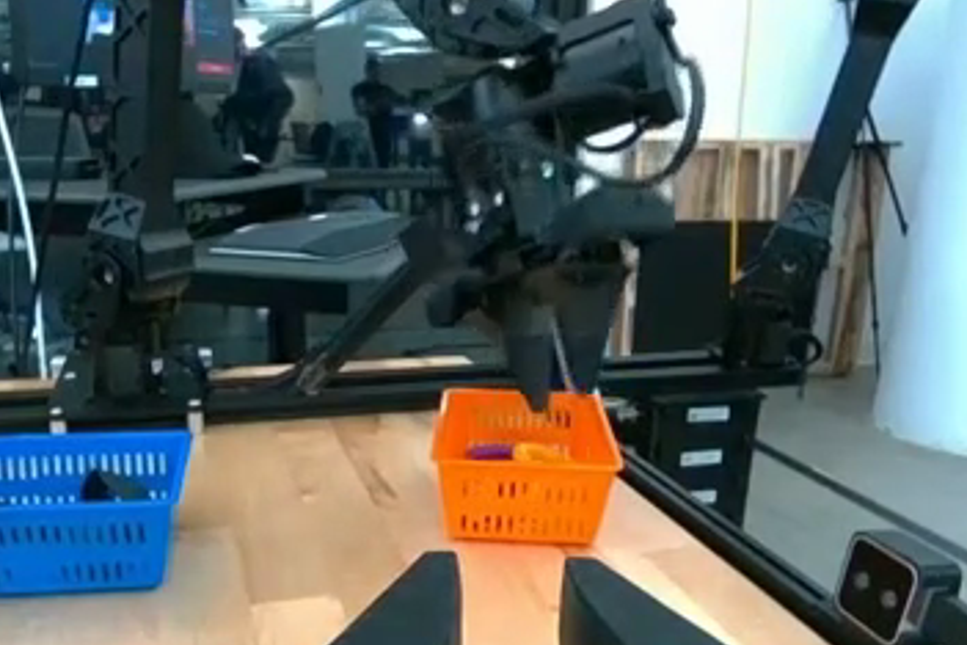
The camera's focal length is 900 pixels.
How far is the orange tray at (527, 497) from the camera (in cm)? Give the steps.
Actual size ≈ 10.7 cm
Edges: (436, 468), (621, 468)
Size in the image = 621 − 436 = 185 px
Depth = focal length × actual size ÷ size in the image = 900 × 10.7 ÷ 185 = 52.1 cm
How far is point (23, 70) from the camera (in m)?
1.01
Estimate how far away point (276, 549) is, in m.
0.52
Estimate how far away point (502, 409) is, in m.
0.66
